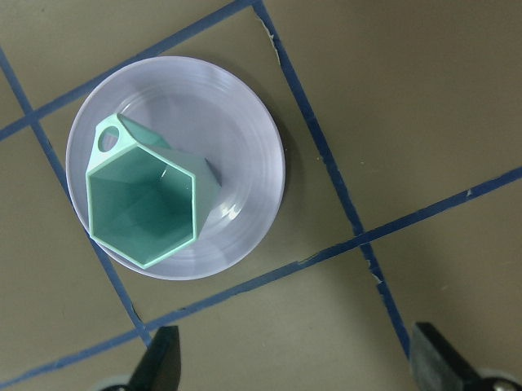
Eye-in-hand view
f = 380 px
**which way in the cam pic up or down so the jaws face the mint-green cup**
Up

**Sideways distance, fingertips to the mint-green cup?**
116 mm left

